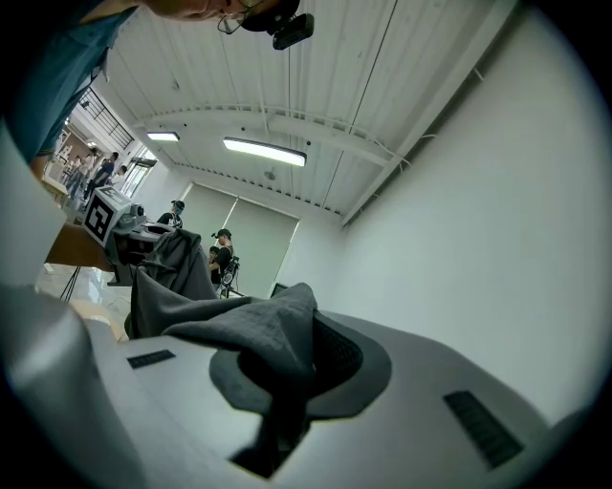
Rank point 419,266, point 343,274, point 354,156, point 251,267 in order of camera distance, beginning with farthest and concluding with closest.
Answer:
point 251,267, point 343,274, point 354,156, point 419,266

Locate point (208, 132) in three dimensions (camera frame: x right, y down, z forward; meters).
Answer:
(-1.637, -1.822, 1.777)

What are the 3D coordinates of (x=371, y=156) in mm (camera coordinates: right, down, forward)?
(650, -876, 1282)

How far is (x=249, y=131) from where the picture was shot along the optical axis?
64.38 inches

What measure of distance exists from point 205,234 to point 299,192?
7.612 feet

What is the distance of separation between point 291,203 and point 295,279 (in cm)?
158.0

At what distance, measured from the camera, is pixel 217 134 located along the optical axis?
1.792 meters

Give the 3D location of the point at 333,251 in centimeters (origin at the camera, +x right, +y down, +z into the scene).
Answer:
(51.3, 19.7, 287.5)

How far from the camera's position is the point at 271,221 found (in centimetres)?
304.2

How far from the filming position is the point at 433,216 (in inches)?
29.67

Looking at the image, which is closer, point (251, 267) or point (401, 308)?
point (401, 308)

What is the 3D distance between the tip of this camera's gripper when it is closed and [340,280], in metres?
2.381

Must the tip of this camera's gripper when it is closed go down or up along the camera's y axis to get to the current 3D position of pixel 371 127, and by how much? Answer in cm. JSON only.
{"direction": "up", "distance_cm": 119.0}

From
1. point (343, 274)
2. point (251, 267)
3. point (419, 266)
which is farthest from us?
point (251, 267)

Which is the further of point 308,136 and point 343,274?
point 343,274

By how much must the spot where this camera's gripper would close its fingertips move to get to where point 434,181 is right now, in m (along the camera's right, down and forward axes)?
(0.905, -0.479, 0.680)

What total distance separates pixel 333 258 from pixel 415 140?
2306 millimetres

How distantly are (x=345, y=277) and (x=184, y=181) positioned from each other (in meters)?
4.548

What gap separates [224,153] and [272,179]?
1.274 m

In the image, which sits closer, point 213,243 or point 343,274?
point 343,274

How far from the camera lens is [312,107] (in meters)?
1.154

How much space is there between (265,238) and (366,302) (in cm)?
233.5

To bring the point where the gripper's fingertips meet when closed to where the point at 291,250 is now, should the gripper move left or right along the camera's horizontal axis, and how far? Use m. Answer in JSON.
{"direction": "left", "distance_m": 0.325}

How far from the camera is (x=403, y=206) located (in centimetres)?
116.3

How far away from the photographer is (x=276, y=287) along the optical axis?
2.330 metres

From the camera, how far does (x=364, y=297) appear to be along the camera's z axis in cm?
136.9

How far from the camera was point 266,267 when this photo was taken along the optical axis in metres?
2.865
